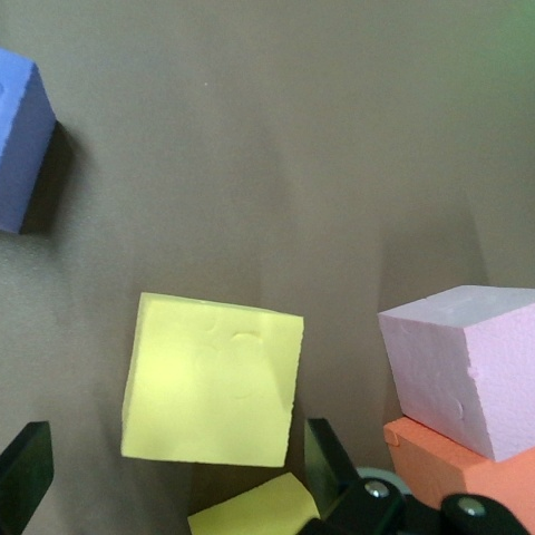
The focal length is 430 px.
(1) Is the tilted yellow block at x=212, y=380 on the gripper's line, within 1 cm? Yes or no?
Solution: No
